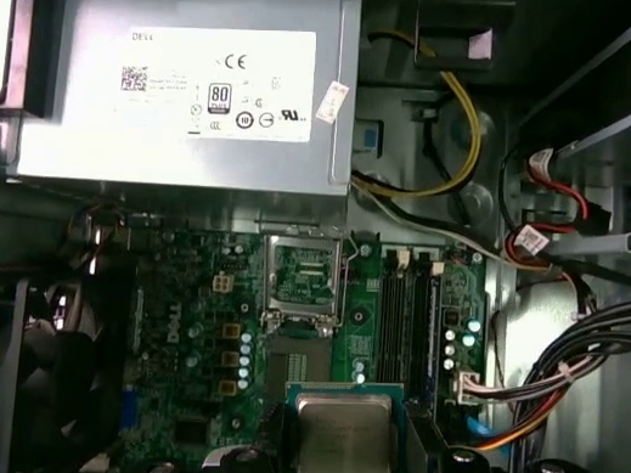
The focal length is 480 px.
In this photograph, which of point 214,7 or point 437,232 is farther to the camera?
point 437,232

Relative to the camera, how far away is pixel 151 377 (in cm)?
32.0

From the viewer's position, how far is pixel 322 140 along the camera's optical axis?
0.589ft

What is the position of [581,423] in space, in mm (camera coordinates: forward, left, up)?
(319, -178, -125)

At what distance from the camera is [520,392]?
0.26 m

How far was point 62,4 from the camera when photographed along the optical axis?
0.614ft

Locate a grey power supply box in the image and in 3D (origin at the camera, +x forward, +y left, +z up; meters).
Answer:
(185, 84), at (0.183, 0.050, 0.058)

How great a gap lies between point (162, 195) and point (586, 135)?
8.06 inches

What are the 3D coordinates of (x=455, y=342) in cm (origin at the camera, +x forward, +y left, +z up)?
(30.5, -8.9, -6.7)

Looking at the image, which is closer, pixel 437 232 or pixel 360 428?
pixel 360 428

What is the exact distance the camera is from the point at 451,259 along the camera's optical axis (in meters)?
0.31

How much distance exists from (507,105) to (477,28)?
160mm

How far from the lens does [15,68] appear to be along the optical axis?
6.96 inches

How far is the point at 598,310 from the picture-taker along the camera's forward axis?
0.816 ft

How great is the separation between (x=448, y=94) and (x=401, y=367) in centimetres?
18.7

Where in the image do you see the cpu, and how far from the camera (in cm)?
[344, 445], 14.9 cm

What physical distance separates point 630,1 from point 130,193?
0.22 meters

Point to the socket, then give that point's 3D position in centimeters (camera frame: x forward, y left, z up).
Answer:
(296, 359), at (31.3, 1.3, -8.0)

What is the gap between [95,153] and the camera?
0.603 feet

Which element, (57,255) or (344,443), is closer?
(344,443)
